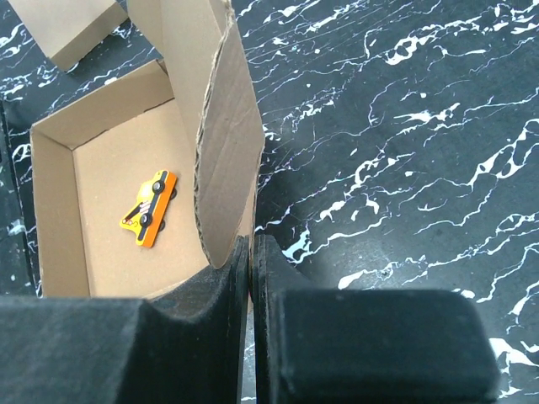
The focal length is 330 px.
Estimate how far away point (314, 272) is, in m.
0.324
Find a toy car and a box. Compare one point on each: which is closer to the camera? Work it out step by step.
Toy car: at (145, 220), depth ≈ 36.7 cm
Box: at (81, 204), depth ≈ 41.9 cm
Compare the depths: 36.7 < 41.9
Closer: toy car
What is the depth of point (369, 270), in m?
0.311
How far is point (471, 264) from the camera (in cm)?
29.1
